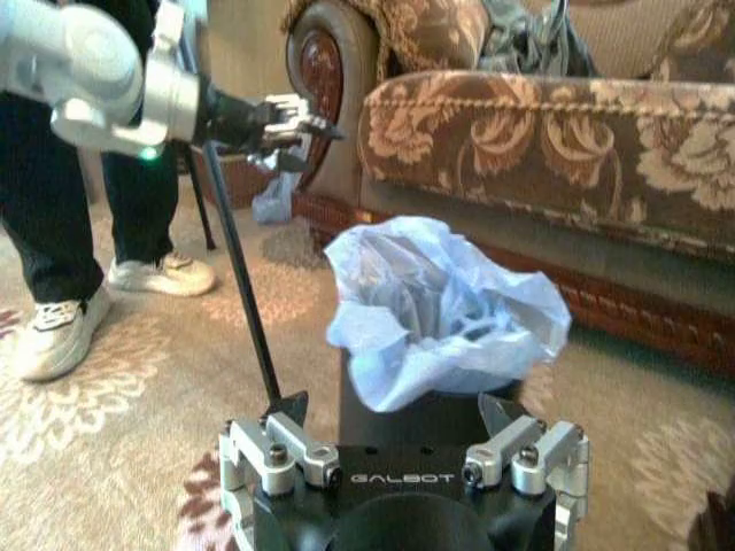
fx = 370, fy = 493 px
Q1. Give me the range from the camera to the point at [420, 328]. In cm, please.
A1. about 50.5 centimetres

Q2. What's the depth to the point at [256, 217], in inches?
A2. about 60.9 inches

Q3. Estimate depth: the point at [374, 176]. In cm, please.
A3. about 102.1 centimetres

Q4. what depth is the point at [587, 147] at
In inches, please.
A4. about 29.1 inches

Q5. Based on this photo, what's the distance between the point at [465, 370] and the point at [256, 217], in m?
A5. about 1.360 metres

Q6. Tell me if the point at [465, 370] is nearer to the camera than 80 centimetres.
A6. yes

